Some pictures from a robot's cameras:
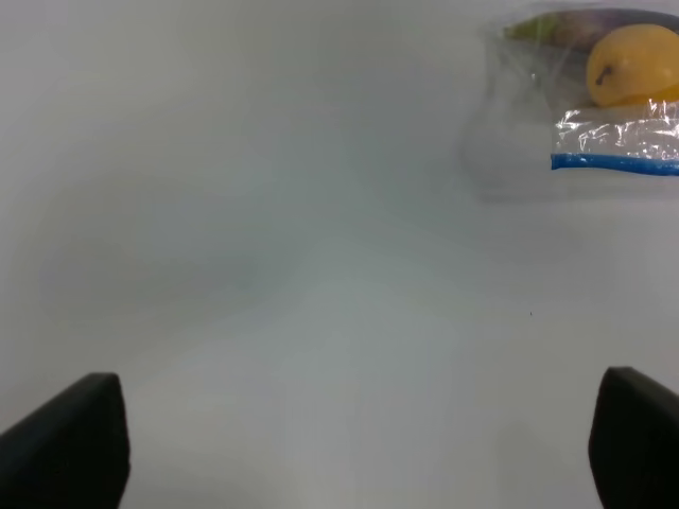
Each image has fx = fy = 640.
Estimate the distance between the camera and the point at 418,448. Around 30.2 cm.
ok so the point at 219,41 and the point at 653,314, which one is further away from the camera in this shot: The farther one is the point at 219,41.
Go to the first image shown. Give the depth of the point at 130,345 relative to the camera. Approximately 32.2 cm.
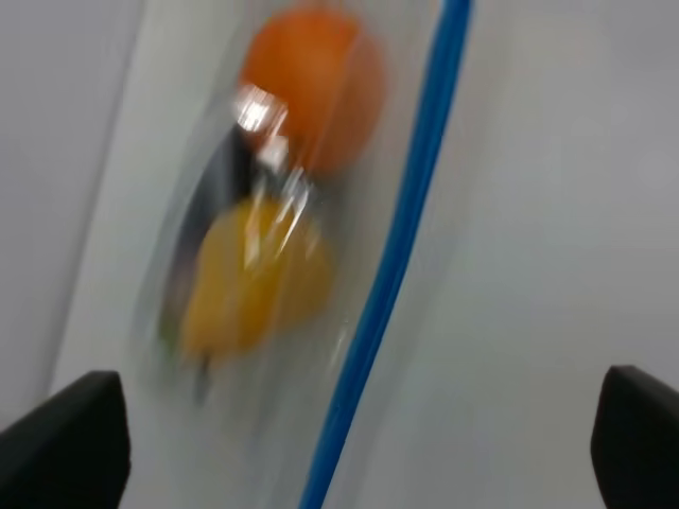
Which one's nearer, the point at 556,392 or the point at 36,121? Closer: the point at 556,392
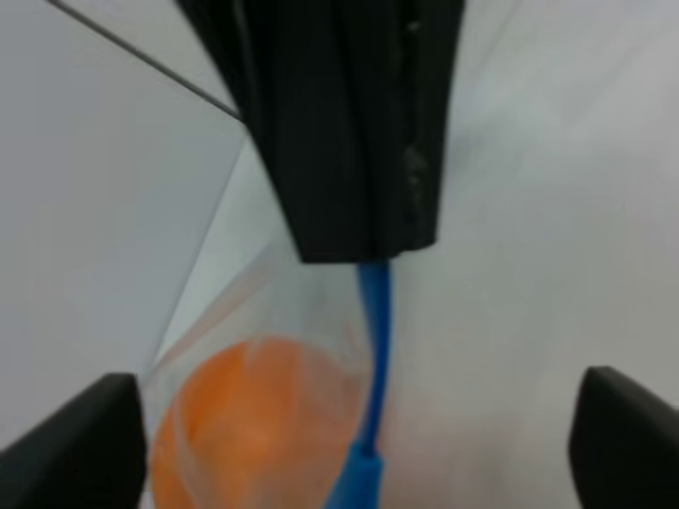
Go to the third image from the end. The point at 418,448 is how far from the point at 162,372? Straight line: 12.8 cm.
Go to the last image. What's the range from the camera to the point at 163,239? The depth is 46.0 cm.
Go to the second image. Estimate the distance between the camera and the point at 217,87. Maybe 38.9 cm.
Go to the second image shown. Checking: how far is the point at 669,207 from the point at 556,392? Roughly 8.7 cm in a straight line.
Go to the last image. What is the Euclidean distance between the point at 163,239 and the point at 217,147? Approximately 8.3 cm.
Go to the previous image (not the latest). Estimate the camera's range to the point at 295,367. 34.7 cm from the camera.
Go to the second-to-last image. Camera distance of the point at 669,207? About 26.1 cm.
